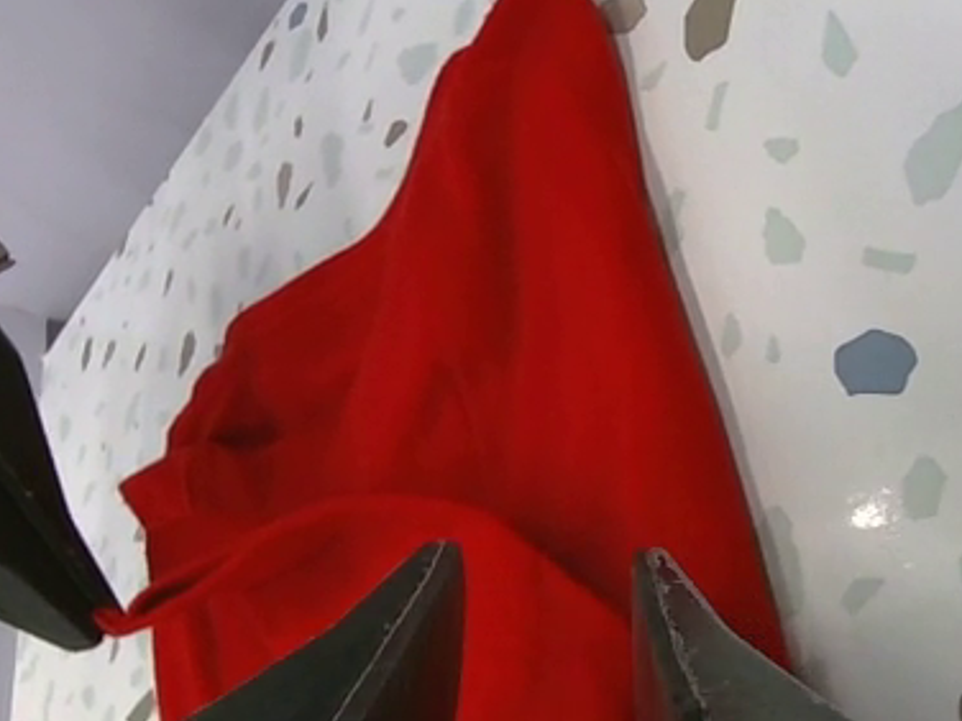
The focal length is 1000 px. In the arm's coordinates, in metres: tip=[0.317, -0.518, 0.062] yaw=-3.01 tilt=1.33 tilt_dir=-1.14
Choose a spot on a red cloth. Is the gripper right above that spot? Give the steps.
Red cloth: at (479, 379)
Spot straight below the gripper: (736, 595)
Gap right in the picture ≈ -0.064 m
Gap up in the picture ≈ 0.057 m
Picture right, in the arm's axes = (cos(yaw), sin(yaw)) = (cos(-3.01), sin(-3.01)) = (-0.991, -0.131)
Picture up, in the arm's axes = (-sin(yaw), cos(yaw)) = (0.131, -0.991)
Move = gap right · picture right + gap up · picture up = -0.064 · (-0.991, -0.131) + 0.057 · (0.131, -0.991) = (0.071, -0.048) m
Goal = tip + move = (0.317, -0.518) + (0.071, -0.048) = (0.388, -0.566) m
Length of the move = √(0.071² + (-0.048)²) = 0.086 m
Lined up (within 0.02 m)? 0.086 ≥ 0.02, so no
